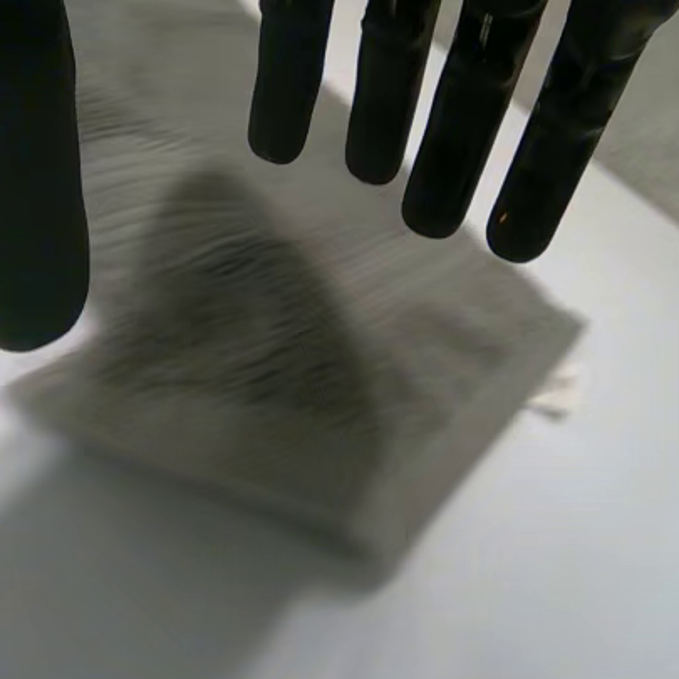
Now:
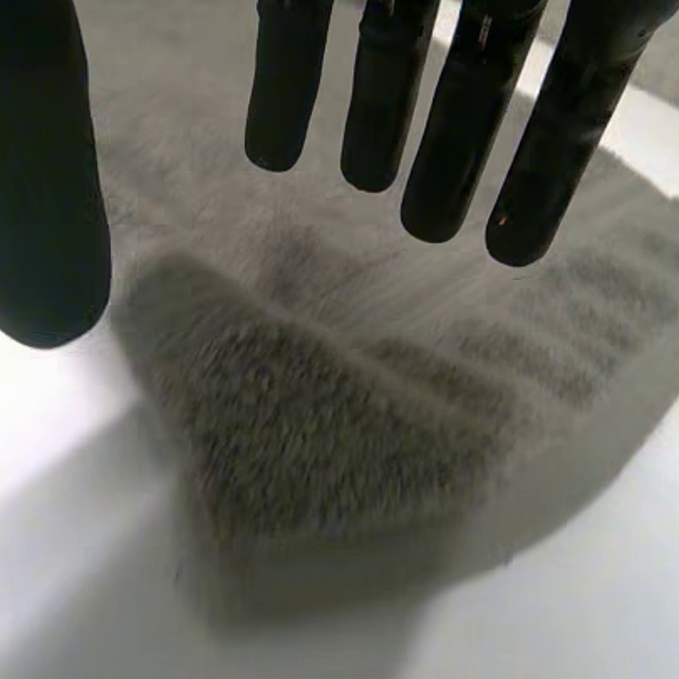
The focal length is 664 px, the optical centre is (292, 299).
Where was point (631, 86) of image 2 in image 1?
hidden
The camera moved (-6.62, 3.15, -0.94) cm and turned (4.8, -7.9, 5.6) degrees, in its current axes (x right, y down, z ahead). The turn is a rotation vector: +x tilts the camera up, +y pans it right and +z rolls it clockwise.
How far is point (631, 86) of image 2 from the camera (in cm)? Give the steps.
Same point in image 1: hidden, so can't triangulate
Depth ≈ 64.7 cm
